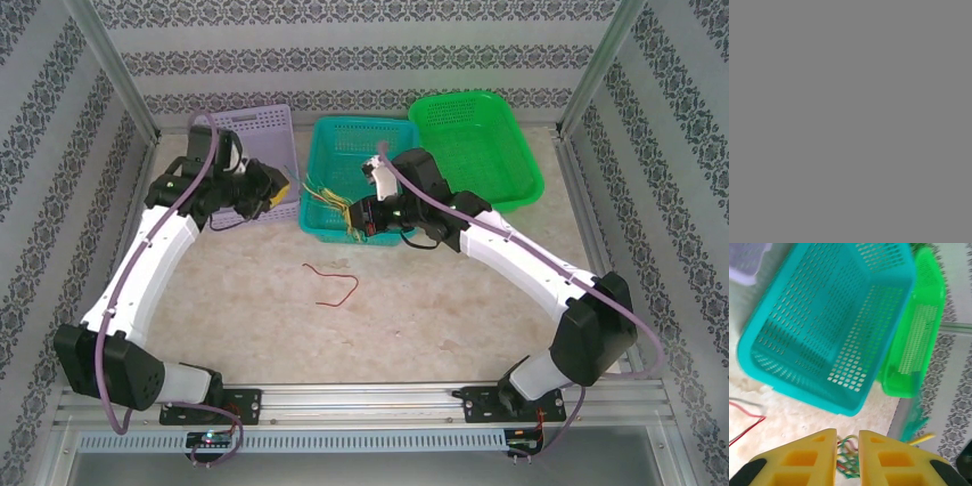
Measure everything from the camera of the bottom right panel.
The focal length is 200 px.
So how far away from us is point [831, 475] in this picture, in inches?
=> It's roughly 2.9 in from the lens.
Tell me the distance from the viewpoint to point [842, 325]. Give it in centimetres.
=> I'd estimate 44.7 cm.
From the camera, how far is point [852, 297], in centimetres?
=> 45.4 cm.
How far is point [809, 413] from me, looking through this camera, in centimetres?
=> About 43.2 cm from the camera.
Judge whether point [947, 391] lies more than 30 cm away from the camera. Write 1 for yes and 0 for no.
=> 1
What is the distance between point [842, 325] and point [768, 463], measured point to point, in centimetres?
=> Straight line: 40.4 cm.
